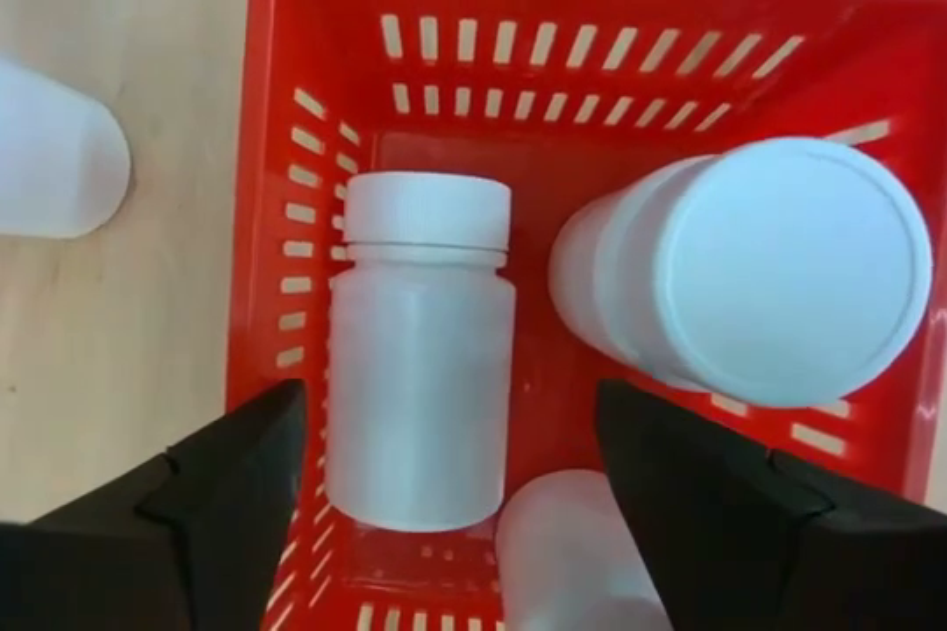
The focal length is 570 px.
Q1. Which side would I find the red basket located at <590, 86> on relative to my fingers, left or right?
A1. Right.

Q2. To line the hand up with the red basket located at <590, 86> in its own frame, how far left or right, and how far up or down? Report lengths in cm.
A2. Right 2.9 centimeters, up 5.8 centimeters.

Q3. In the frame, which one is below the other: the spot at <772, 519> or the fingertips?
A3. The spot at <772, 519>.

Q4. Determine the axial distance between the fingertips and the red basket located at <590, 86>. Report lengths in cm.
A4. 3.8 centimeters.

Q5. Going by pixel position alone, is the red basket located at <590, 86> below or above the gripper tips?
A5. Above.

